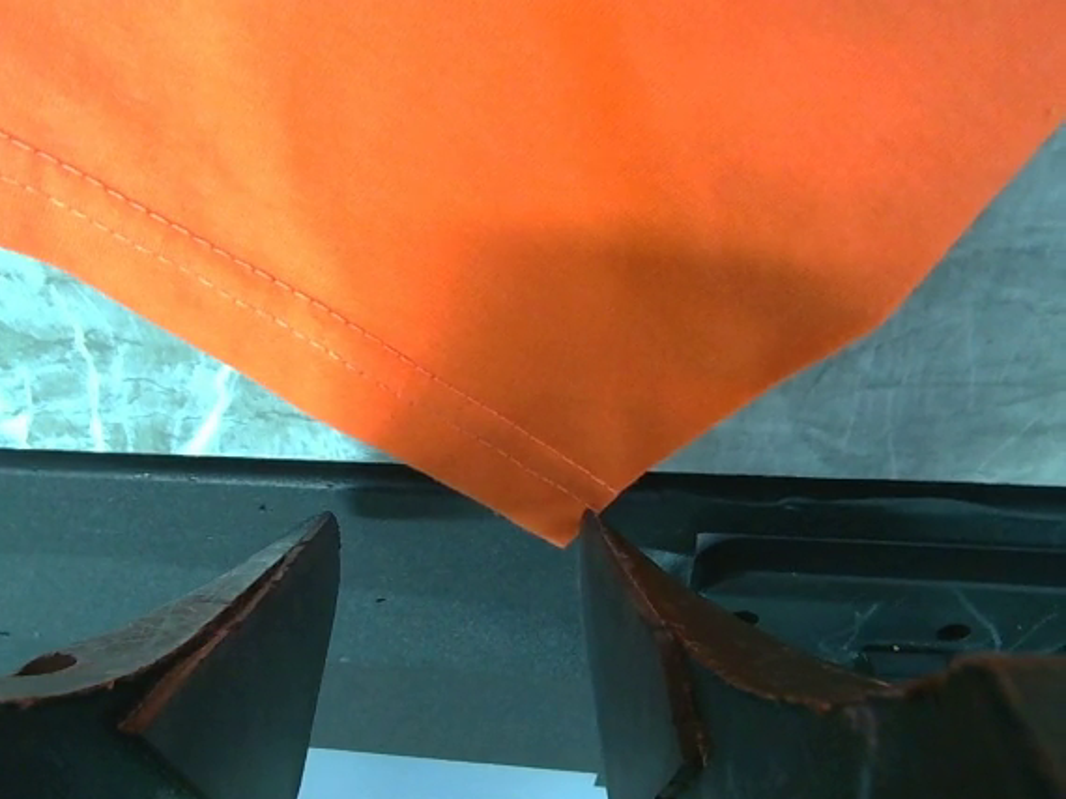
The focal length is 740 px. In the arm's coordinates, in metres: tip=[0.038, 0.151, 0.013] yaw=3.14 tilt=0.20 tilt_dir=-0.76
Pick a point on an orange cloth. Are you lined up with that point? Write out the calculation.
Orange cloth: at (518, 238)
Where the gripper would land: (461, 514)
Gap right in the picture: about 0.011 m
Gap up in the picture: about 0.062 m
Picture right, in the arm's axes = (cos(yaw), sin(yaw)) = (cos(3.14), sin(3.14)) = (-1.000, 0.002)
Picture up, in the arm's axes = (-sin(yaw), cos(yaw)) = (-0.002, -1.000)
Move = gap right * picture right + gap up * picture up = 0.011 * (-1.000, 0.002) + 0.062 * (-0.002, -1.000) = (-0.011, -0.062) m
Goal = tip + move = (0.038, 0.151) + (-0.011, -0.062) = (0.027, 0.089) m
Distance to move = sqrt((-0.011)^2 + (-0.062)^2) = 0.063 m
Lined up (within 0.02 m)? 0.063 >= 0.02, so no
